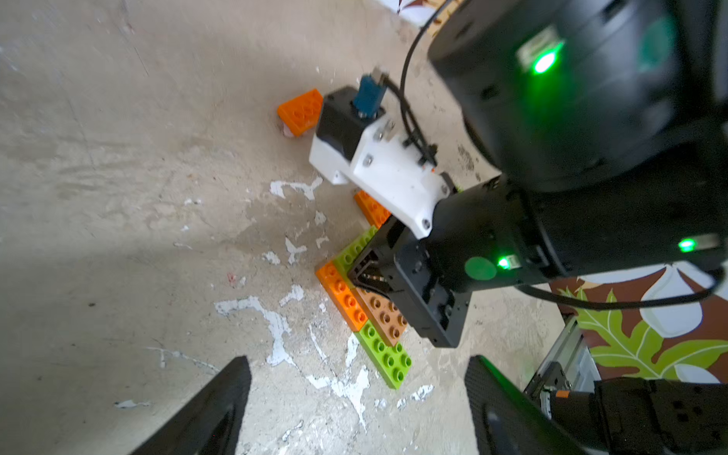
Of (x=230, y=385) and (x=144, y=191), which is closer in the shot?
(x=230, y=385)

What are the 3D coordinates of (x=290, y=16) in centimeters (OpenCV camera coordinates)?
(-9.7, -26.0, 33.6)

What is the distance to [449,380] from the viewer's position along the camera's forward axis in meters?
0.30

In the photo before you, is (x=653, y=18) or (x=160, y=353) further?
(x=160, y=353)

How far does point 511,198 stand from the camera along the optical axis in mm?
124

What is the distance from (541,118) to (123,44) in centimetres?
29.1

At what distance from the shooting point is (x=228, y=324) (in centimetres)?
18.5

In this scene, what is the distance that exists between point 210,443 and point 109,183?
0.577 ft

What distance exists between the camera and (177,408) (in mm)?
155

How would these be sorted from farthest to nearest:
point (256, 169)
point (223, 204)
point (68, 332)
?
point (256, 169) > point (223, 204) > point (68, 332)

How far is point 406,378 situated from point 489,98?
0.26 metres

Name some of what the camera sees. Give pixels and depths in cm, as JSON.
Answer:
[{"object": "orange brick", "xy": [343, 297], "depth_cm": 23.8}, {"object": "brown brick", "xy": [381, 314], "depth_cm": 24.5}]

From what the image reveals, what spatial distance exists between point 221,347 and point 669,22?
24.1 cm

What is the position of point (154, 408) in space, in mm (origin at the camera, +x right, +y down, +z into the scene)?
(-121, 97, 149)

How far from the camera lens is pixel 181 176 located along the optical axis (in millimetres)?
196

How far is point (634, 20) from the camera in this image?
62 mm

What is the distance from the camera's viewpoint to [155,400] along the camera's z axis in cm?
15.1

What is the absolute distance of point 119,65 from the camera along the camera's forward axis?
0.19m
